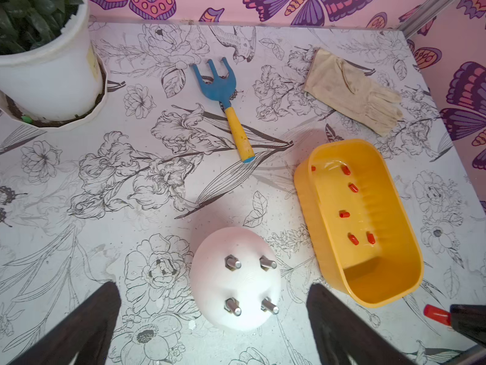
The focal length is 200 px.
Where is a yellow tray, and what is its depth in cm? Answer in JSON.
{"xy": [377, 271], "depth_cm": 37.6}
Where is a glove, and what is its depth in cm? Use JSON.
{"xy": [337, 82], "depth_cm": 48.4}
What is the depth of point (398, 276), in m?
0.347
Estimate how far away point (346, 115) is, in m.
0.464
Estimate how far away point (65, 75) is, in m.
0.259
